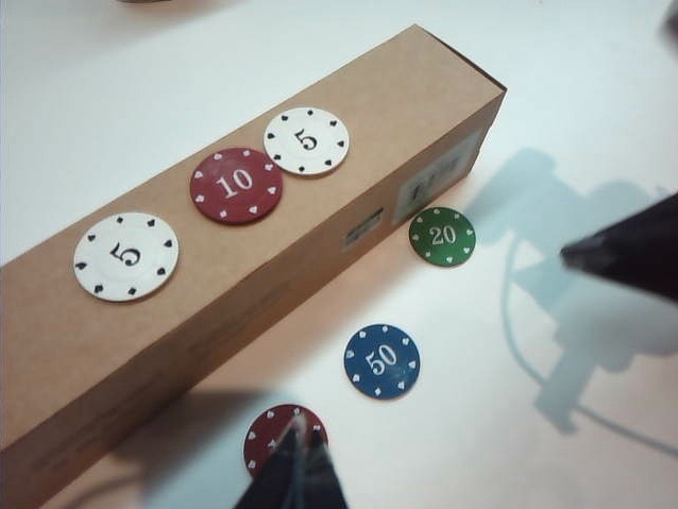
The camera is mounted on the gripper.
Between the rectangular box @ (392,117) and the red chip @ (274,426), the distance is 6.1 in.
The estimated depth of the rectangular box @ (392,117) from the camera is 9.0 in.
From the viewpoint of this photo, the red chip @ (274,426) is 8.9 in away.
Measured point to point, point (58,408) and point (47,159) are 7.1 in apart.
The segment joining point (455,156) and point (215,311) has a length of 5.9 in.
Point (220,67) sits 12.9 in from the camera.
